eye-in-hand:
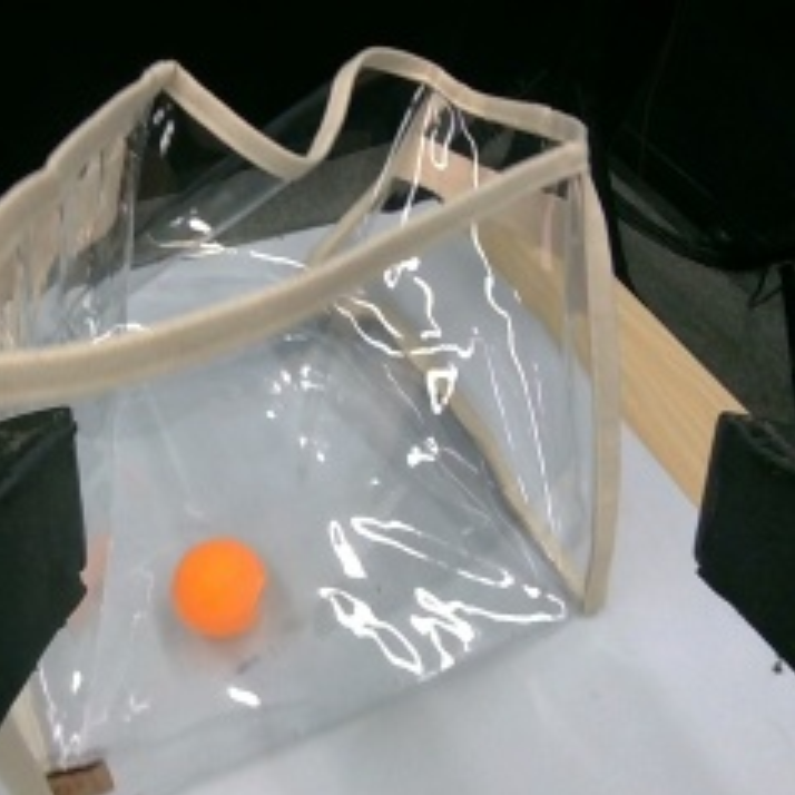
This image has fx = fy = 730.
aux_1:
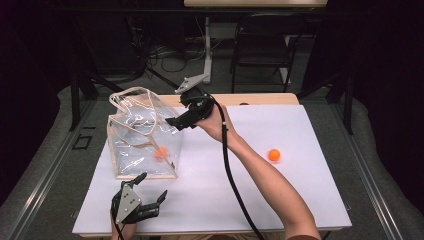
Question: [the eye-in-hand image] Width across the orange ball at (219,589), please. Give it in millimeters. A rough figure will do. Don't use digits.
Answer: Forty millimetres.

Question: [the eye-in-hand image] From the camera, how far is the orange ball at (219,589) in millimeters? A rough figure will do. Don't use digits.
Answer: Three hundred nineteen millimetres.

